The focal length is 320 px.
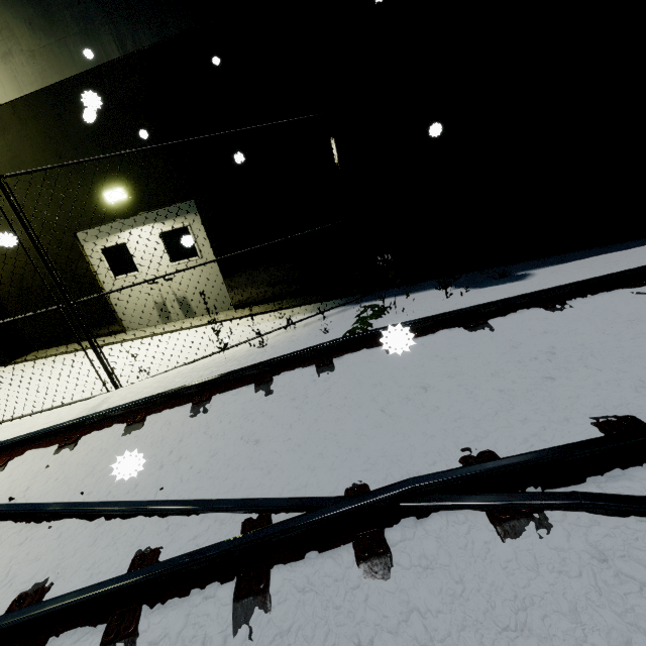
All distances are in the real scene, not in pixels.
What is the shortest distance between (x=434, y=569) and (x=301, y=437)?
135cm

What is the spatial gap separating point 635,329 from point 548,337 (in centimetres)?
68

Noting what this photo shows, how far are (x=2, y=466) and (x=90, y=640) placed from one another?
280 cm

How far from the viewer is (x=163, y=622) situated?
1.63 m

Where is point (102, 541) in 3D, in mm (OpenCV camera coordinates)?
(-1500, 1487, 2197)

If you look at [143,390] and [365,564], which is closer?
[365,564]

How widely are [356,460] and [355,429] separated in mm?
339

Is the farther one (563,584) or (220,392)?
(220,392)

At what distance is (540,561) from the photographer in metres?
1.49

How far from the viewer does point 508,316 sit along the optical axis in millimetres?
3631

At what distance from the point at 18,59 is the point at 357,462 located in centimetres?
902

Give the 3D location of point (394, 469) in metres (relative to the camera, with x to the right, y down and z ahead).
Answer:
(0.46, 0.95, 2.10)

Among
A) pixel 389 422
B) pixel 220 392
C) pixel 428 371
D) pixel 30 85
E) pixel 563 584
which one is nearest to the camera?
pixel 563 584

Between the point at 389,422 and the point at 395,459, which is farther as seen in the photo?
the point at 389,422

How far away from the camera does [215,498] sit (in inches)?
89.6

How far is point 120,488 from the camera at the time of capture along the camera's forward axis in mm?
2656

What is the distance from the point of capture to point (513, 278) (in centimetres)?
496

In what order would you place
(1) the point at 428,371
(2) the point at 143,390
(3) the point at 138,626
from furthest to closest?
(2) the point at 143,390, (1) the point at 428,371, (3) the point at 138,626

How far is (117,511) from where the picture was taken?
2.29 m

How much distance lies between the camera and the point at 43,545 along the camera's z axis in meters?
2.29

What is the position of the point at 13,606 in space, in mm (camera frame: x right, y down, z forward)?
(-1803, 1650, 1883)

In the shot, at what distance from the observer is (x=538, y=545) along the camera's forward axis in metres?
1.55

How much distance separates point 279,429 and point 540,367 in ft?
7.45
